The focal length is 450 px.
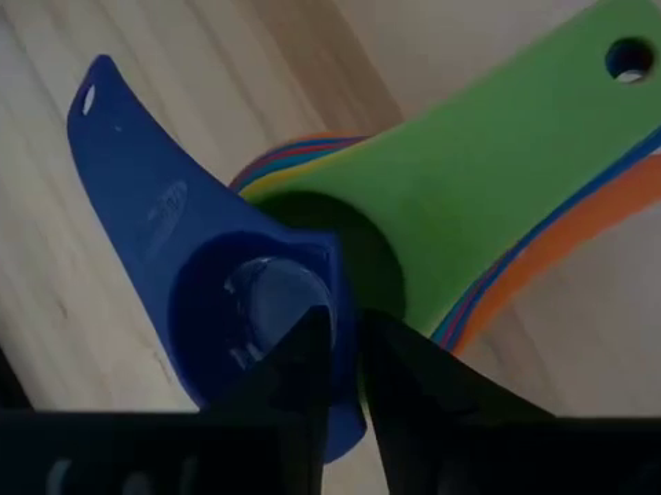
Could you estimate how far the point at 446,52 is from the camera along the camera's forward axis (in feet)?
0.538

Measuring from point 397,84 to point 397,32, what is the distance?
0.019 m

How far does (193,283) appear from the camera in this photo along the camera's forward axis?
0.358ft

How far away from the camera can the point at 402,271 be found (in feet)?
0.336

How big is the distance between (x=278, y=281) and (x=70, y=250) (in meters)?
0.179

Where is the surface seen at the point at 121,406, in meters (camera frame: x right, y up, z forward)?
(-0.116, -0.089, 0.242)

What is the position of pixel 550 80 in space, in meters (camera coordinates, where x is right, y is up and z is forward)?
(0.046, 0.035, 0.096)

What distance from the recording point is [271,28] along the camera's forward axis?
0.183 metres

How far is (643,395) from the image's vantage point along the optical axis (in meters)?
0.160

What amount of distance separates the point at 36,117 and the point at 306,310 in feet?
0.696

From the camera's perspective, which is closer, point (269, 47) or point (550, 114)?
point (550, 114)

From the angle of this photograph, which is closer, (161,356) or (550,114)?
(550,114)

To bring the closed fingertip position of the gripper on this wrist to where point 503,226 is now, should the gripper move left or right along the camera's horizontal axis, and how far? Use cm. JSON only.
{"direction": "right", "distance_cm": 3.2}

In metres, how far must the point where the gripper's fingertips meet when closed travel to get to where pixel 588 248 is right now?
0.100

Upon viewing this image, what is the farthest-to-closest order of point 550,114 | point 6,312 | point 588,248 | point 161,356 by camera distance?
point 6,312 > point 161,356 > point 588,248 > point 550,114

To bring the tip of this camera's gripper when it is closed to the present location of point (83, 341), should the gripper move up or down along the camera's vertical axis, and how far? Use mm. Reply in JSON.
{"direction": "down", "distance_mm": 33}

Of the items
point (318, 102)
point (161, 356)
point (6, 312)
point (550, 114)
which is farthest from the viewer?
point (6, 312)

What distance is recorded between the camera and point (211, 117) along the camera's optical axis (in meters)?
0.198

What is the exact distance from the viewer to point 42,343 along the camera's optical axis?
0.839ft

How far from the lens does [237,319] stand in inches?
4.67

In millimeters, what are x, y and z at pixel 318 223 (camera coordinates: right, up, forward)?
(-3, 6, 109)

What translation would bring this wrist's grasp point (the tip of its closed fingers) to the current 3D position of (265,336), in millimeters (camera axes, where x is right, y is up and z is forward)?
(-23, -3, 7)

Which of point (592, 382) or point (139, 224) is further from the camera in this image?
point (592, 382)

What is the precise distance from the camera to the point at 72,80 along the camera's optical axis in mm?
220

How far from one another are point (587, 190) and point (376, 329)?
54 mm

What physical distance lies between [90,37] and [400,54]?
0.503 feet
